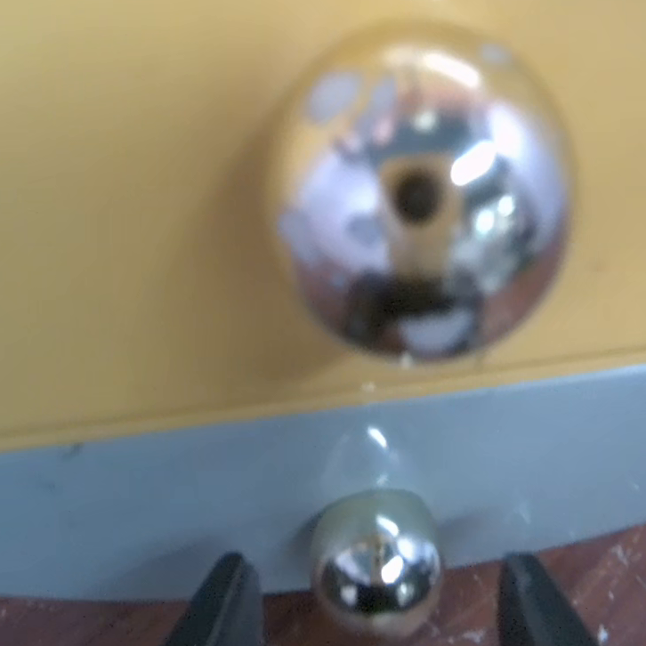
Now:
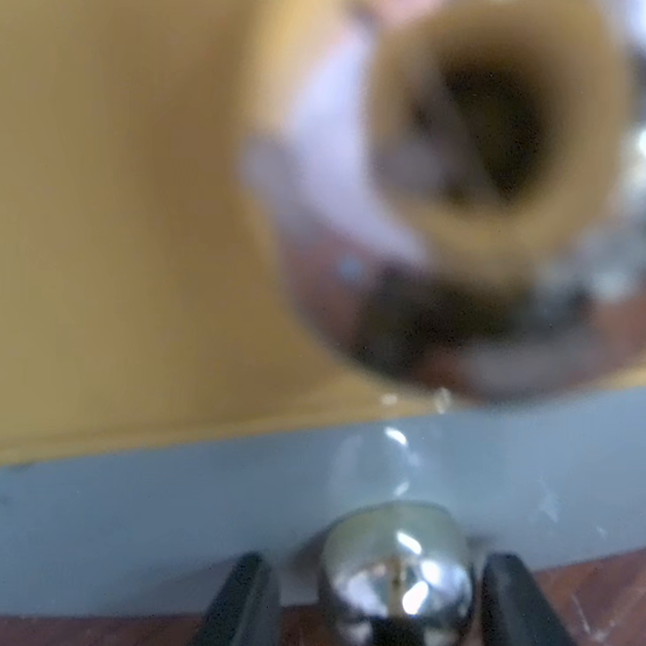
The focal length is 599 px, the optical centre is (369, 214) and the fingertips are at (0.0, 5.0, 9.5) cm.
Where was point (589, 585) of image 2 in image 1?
[555, 568]
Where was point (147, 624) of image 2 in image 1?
[155, 610]
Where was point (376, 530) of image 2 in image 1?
[359, 514]
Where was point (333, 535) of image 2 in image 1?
[322, 519]
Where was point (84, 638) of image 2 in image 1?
[98, 624]
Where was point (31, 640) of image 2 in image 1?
[49, 626]
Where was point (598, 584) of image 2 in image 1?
[563, 568]
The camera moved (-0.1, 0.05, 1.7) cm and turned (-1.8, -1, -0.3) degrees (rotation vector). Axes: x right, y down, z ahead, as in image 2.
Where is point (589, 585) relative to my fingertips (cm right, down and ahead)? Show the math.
Same point in image 1: (555, 568)
Lens distortion: small
Without the rotation = (555, 568) rotated by (1.8, 1, 0.3) degrees = (561, 546)
Parallax in y = 546 - 585 = -39 px
Pixels from centre = 546 - 214 = 332 px
Depth = (focal length * move down - pixels from centre * move ahead) / parallax = (599 * 0.05 - 332 * 1.7) / (-39) = (29.95 - 564.4) / (-39) = -534.45 / (-39) = 13.7 cm
Right of the camera: about 5.0 cm
Down from the camera: about 7.9 cm
From the fingertips = (right, down, depth) - fingertips = (5.0, 7.9, 13.7) - (0.0, 5.0, 9.5) = (5.0, 2.9, 4.2) cm
Would the fingertips close on that exact spot? no
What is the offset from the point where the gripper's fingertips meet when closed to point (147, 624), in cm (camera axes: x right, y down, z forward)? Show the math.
Same point in image 1: (155, 610)
Lens distortion: small
Without the rotation = (155, 610) rotated by (1.8, 1, 0.3) degrees = (169, 580)
Parallax in y = 580 - 624 = -44 px
Pixels from centre = 580 - 214 = 366 px
Depth = (focal length * move down - pixels from centre * move ahead) / parallax = (599 * 0.05 - 366 * 1.7) / (-44) = (29.95 - 622.2) / (-44) = -592.25 / (-44) = 13.5 cm
Right of the camera: about -5.0 cm
Down from the camera: about 8.6 cm
From the fingertips = (right, down, depth) - fingertips = (-5.0, 8.6, 13.5) - (0.0, 5.0, 9.5) = (-5.0, 3.6, 4.0) cm
Would the fingertips close on that exact spot? no
